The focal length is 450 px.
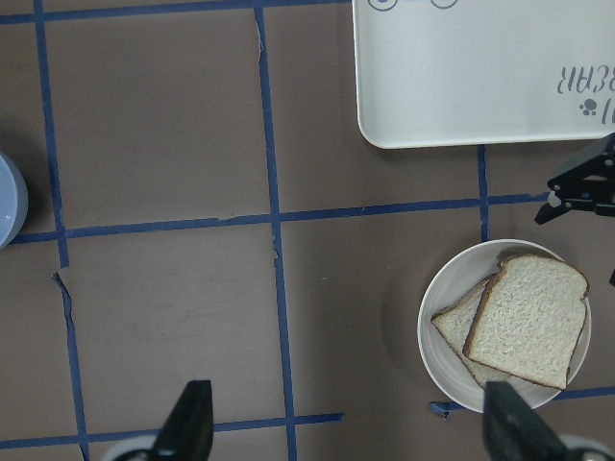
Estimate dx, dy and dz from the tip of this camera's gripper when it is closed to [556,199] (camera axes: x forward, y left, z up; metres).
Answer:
(0.224, -0.201, 0.086)

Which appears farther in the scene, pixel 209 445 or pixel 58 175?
pixel 58 175

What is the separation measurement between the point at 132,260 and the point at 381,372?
316 millimetres

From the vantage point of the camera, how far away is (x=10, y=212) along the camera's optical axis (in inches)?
18.53

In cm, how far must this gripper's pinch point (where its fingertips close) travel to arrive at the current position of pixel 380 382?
38.9

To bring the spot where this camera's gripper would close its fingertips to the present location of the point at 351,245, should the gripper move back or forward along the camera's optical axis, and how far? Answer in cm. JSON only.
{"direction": "forward", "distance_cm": 35.3}

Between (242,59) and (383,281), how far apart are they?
0.981ft

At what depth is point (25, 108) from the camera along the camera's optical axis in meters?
0.49

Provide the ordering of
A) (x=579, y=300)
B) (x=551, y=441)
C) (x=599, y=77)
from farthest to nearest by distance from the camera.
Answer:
(x=599, y=77), (x=579, y=300), (x=551, y=441)

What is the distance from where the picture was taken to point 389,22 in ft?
1.64

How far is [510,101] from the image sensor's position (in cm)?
50.9

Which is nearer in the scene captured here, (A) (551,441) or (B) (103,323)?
(A) (551,441)

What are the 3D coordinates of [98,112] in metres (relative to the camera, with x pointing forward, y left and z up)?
(0.495, 0.235, 0.133)

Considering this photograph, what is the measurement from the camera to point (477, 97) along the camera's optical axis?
0.51 metres

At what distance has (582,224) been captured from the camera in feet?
1.72

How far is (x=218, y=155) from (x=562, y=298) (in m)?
0.41

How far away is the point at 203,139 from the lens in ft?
1.64

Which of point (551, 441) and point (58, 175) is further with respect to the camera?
point (58, 175)

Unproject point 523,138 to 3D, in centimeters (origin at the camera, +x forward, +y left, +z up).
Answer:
(50.9, -24.3, 10.7)

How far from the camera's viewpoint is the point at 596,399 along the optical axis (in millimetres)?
537

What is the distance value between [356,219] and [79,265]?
318mm

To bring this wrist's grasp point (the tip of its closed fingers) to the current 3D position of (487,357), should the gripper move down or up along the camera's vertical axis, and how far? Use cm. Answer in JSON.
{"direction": "down", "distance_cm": 8.0}

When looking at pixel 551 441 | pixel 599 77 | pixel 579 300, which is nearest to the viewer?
pixel 551 441

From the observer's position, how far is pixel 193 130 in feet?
1.64

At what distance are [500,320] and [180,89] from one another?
436mm

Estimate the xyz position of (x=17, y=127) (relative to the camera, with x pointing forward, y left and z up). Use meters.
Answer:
(0.493, 0.324, 0.117)

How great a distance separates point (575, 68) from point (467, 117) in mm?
137
